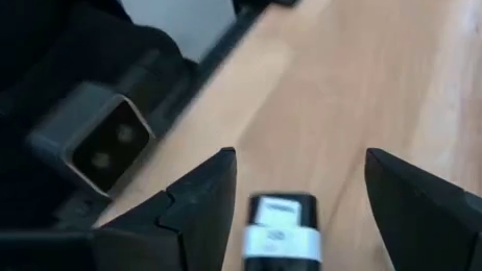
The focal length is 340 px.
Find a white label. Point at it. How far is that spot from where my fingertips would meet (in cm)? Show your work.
Where the fingertips would meet: pixel (300, 160), depth ≈ 10.9 cm
White label: pixel (269, 242), depth ≈ 13.7 cm
Ahead = object depth - fingertip depth = 13.7 - 10.9 = 2.8 cm
Right of the fingertips ≈ -1.0 cm
Down from the fingertips ≈ 3.8 cm
Total distance = sqrt(ahead^2 + right^2 + down^2) = sqrt(2.8^2 + (-1.0)^2 + 3.8^2) = 4.8 cm
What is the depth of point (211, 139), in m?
0.213
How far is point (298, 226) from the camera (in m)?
0.140
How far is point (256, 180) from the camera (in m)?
0.192
